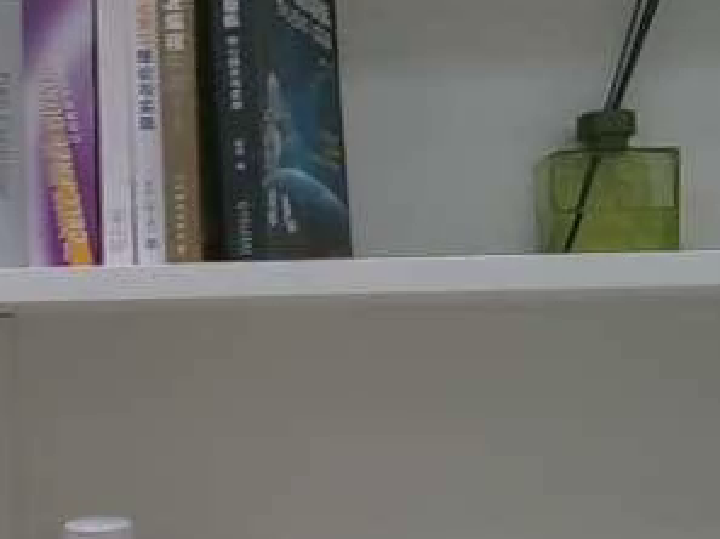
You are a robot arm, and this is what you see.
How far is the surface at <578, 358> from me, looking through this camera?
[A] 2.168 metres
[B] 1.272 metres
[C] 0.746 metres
[C] 0.746 metres
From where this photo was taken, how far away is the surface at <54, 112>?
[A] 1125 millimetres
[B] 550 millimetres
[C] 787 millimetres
[B] 550 millimetres
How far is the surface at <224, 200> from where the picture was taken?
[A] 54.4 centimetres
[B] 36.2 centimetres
[A] 54.4 centimetres
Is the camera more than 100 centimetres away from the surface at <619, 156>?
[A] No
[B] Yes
[A] No
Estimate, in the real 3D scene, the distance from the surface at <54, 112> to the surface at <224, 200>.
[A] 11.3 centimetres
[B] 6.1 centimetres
[A] 11.3 centimetres
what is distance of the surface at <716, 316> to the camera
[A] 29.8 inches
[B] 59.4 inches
[A] 29.8 inches
